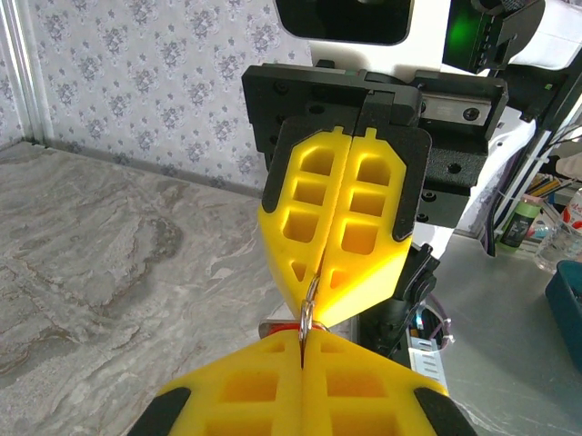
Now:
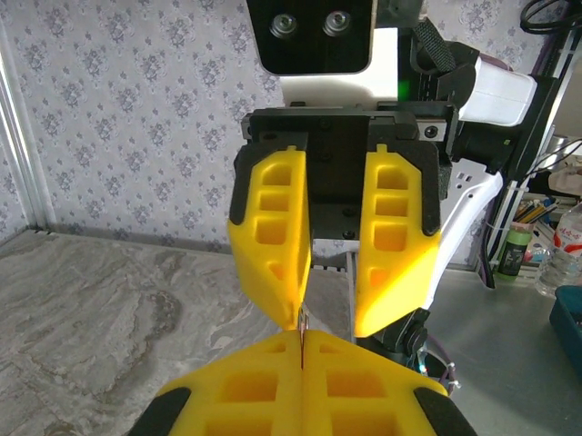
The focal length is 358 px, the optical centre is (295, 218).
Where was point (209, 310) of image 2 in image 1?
[211, 241]
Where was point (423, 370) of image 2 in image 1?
[419, 322]
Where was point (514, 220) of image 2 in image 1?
[526, 192]
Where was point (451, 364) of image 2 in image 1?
[447, 320]
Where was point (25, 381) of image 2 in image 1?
[20, 286]
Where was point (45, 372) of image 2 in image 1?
[41, 280]
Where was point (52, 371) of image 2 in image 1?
[48, 279]
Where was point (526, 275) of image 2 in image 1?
[525, 249]
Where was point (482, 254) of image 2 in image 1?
[488, 222]
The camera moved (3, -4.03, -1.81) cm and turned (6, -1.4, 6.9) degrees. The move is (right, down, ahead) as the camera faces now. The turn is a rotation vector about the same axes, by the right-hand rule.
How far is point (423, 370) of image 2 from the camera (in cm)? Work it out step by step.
Match in image 1: (419, 322)
Lens distortion: small
Without the rotation = (419, 322) rotated by (-6, 1.4, -6.9) degrees = (448, 348)
Disparity in x = 448 - 423 = 25 px
Pixels from centre = 448 - 295 = 153 px
Depth = (focal length * move right - pixels from centre * move ahead) / disparity = (358 * 3 - 153 * (-1.81)) / 25 = (1074 - (-276.93)) / 25 = 1350.93 / 25 = 54.0 cm
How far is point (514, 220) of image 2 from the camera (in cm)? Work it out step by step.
Match in image 1: (526, 192)
Lens distortion: small
Without the rotation = (526, 192) rotated by (-6, 1.4, -6.9) degrees = (534, 201)
Disparity in x = 534 - 514 = 20 px
Pixels from centre = 534 - 295 = 239 px
Depth = (focal length * move right - pixels from centre * move ahead) / disparity = (358 * 3 - 239 * (-1.81)) / 20 = (1074 - (-432.59)) / 20 = 1506.59 / 20 = 75.3 cm
